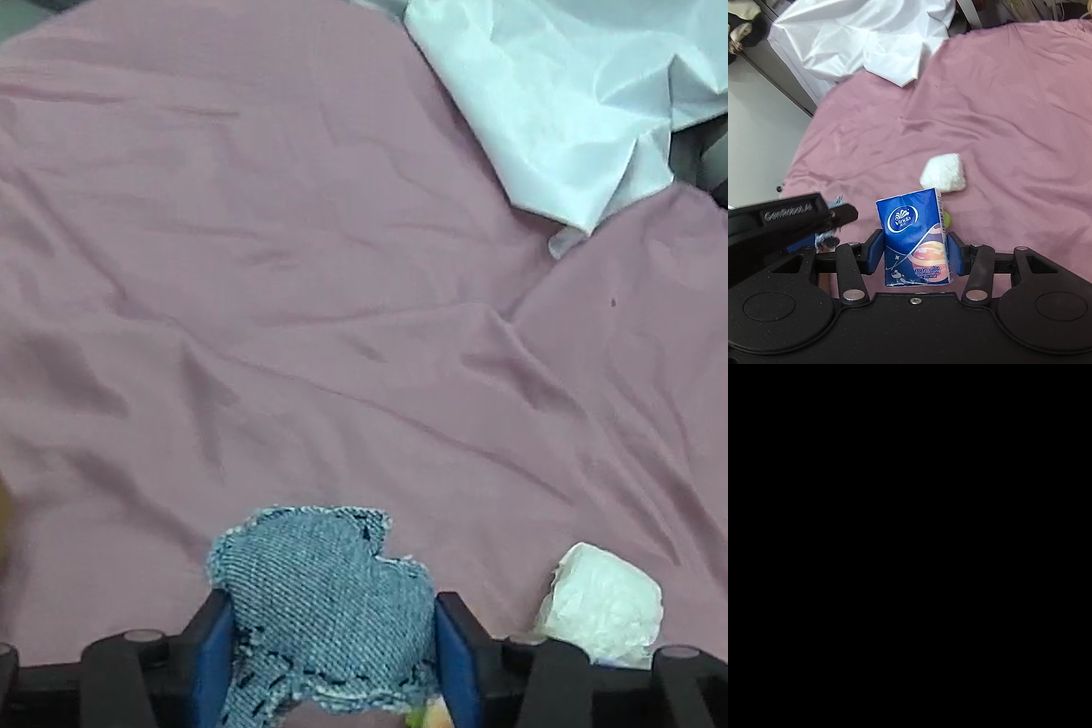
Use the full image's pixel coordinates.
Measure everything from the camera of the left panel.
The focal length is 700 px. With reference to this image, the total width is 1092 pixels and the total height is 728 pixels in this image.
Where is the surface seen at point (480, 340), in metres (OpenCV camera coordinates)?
(0.055, -0.011, 0.328)

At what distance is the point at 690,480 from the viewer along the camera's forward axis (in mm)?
303

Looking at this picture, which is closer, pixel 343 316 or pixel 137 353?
pixel 137 353

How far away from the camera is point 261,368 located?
281 millimetres

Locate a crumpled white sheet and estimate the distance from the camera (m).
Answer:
(533, 5), 0.545 m

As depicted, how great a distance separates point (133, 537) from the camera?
23.0cm

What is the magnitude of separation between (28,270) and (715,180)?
2.260 feet

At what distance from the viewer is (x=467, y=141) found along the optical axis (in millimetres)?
428

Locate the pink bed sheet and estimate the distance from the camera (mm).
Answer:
[253, 239], 331 mm

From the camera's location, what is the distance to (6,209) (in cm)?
30.0

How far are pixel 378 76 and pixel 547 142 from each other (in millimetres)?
121

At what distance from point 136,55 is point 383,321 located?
0.831 ft

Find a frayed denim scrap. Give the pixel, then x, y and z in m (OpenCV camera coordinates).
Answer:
[322, 627], at (-0.008, 0.051, 0.130)

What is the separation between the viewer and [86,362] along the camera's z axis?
0.260 meters

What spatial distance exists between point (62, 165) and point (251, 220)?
0.105m

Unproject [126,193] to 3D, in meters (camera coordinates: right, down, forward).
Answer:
(-0.117, -0.087, 0.328)

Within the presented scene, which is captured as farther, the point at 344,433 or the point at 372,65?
the point at 372,65

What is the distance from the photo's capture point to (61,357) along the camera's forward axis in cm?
25.9

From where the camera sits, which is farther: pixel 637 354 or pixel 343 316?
pixel 637 354

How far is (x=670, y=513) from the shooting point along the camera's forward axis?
0.298 metres
